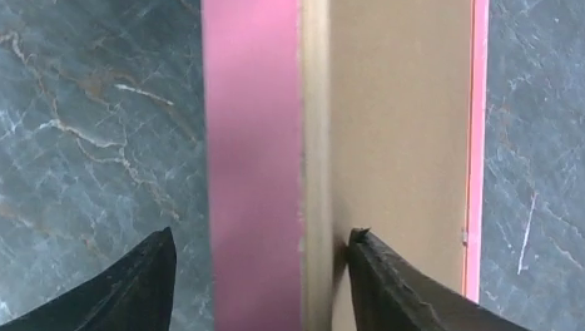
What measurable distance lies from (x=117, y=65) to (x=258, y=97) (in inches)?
8.66

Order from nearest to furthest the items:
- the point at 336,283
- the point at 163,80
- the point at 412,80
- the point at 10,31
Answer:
the point at 336,283 < the point at 412,80 < the point at 10,31 < the point at 163,80

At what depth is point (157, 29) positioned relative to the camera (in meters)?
0.304

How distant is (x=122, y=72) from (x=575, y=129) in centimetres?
37.4

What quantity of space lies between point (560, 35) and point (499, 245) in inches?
6.92

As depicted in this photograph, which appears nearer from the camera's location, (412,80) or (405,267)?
(405,267)

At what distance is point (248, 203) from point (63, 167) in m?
0.218

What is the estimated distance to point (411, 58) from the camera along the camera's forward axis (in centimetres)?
18.8

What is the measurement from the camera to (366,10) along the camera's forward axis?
0.150 m

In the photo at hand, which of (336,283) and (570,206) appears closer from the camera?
(336,283)

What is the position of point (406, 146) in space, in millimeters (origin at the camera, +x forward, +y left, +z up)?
(186, -38, 6)

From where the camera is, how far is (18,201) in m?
0.279

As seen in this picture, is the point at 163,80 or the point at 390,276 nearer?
the point at 390,276

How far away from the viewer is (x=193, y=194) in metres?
0.322

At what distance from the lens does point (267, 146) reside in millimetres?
100

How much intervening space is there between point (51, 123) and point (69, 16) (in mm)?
57

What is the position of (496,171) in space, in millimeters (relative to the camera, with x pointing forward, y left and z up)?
(431, -159, -5)

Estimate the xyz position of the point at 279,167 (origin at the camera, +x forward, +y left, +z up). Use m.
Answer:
(0.100, 0.002, 0.000)

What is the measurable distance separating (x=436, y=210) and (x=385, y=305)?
0.126 m

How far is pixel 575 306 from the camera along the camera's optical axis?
49.0cm

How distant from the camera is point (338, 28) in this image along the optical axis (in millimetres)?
131

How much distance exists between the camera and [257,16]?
0.320ft

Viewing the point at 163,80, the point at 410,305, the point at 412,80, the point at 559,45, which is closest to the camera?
the point at 410,305
